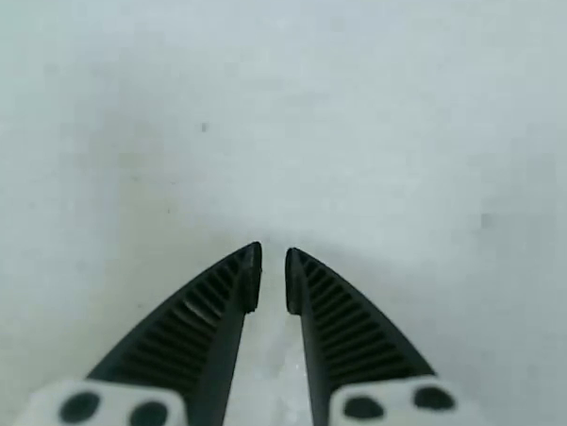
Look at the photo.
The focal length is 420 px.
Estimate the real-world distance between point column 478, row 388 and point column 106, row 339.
161 millimeters
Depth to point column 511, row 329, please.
168 millimeters
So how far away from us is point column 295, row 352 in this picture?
178 millimeters
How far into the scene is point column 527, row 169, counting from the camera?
141 millimeters
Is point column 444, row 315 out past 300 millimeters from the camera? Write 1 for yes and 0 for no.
0
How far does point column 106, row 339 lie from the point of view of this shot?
185 millimeters
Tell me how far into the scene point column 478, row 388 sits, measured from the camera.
181 millimeters
